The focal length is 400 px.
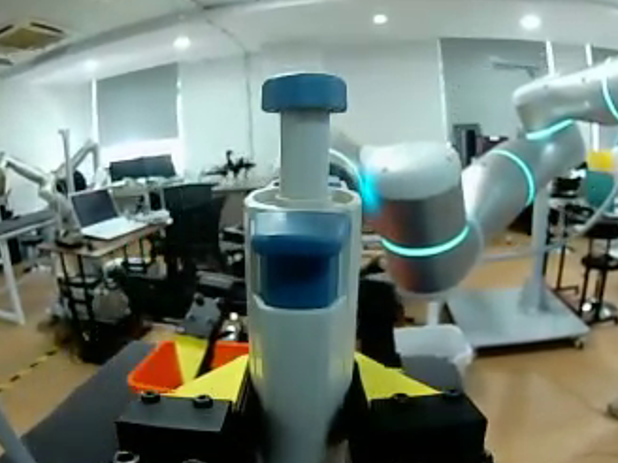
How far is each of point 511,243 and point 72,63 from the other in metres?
5.668

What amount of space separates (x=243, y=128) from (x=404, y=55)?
2.400 meters

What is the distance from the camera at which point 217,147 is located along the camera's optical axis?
17.881 feet

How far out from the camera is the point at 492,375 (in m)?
1.788

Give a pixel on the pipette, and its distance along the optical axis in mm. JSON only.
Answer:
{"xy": [302, 379], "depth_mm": 91}

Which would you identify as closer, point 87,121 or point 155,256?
point 155,256

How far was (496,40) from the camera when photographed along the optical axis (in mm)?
4604

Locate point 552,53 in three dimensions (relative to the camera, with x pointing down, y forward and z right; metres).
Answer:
(-2.470, 4.510, 3.502)

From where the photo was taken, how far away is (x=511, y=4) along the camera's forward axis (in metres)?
3.166

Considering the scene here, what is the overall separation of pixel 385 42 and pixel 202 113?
2730 mm

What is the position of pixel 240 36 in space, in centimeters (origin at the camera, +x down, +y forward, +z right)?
(-235.8, 439.0, -82.6)

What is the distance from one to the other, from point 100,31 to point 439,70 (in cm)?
423.1

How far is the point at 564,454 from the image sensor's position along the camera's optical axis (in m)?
1.152

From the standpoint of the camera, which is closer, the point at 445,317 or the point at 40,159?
the point at 445,317

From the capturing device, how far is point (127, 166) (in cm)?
561.8

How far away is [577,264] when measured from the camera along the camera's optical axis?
3127 mm

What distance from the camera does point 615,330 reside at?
1.936 m

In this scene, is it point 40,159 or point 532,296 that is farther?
point 40,159
